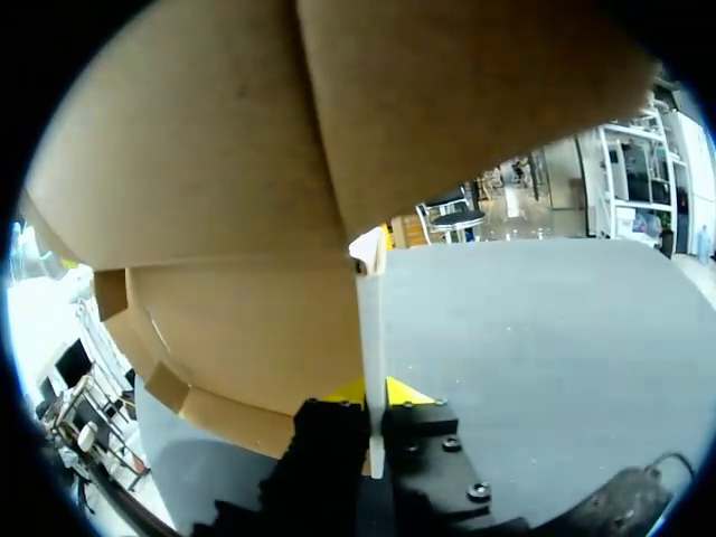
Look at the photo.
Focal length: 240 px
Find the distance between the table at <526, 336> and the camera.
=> I'd estimate 8.1 in.
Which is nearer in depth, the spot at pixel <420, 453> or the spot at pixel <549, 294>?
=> The spot at pixel <420, 453> is nearer.
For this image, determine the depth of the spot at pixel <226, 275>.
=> Roughly 3.9 in.
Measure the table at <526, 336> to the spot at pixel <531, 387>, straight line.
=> Straight line: 2.8 in.
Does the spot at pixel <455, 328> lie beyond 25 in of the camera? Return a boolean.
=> False
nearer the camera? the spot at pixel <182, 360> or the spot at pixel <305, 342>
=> The spot at pixel <305, 342> is closer.
